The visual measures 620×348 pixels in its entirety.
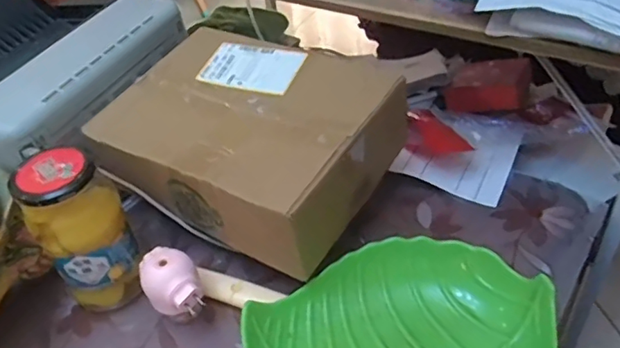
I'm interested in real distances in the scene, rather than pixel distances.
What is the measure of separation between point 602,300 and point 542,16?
2.686ft

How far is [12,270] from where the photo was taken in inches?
25.50

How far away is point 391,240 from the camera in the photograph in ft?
1.969

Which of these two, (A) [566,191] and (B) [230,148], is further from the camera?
(A) [566,191]

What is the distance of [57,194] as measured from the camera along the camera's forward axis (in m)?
0.541

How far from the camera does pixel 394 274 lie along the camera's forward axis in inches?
23.55

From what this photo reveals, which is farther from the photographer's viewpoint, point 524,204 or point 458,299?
point 524,204

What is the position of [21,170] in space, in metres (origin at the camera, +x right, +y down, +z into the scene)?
(-0.292, -0.003, 0.557)

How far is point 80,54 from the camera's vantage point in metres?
0.695

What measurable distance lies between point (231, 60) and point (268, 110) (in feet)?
0.380

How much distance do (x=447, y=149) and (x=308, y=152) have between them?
0.252m

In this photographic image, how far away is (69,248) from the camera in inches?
22.51

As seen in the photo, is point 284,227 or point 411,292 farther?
point 411,292

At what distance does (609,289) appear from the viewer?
114.9cm

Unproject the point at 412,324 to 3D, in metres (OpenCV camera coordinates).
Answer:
(0.108, 0.159, 0.578)

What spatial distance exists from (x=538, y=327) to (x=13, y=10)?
871 mm

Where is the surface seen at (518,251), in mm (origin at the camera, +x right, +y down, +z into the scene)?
(245, 92, 646)

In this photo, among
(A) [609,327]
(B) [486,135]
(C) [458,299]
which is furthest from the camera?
(A) [609,327]

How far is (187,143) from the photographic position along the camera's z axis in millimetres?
615

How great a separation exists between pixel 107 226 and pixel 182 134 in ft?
0.423

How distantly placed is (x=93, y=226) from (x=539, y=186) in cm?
54.3

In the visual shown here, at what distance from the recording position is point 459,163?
749mm

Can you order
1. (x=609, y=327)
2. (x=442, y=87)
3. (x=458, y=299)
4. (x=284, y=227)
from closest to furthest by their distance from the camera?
1. (x=284, y=227)
2. (x=458, y=299)
3. (x=442, y=87)
4. (x=609, y=327)
